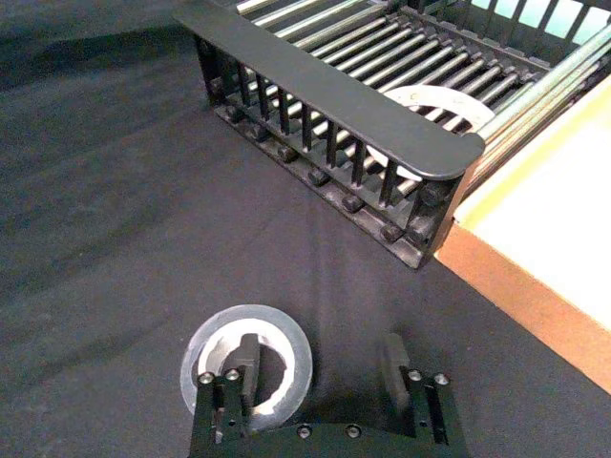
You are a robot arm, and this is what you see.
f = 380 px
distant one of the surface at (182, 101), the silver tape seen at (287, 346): The surface at (182, 101).
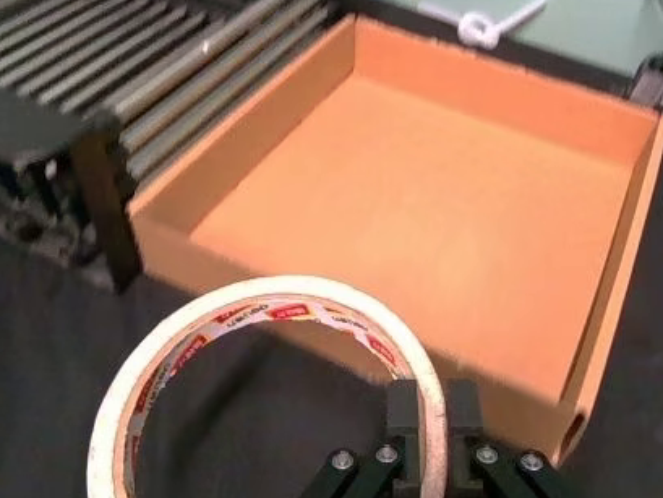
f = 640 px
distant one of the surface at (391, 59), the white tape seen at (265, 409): The surface at (391, 59).
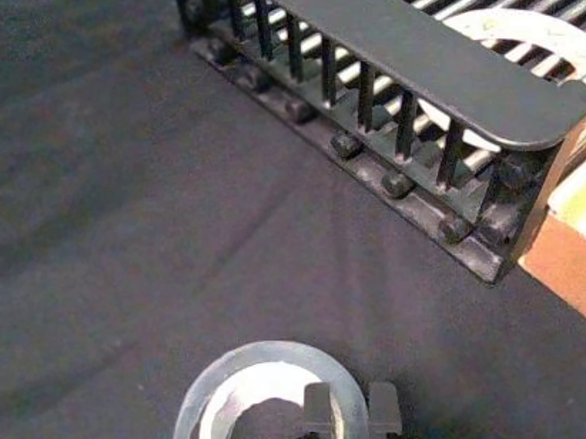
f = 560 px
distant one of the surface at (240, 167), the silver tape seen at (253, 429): The surface at (240, 167).
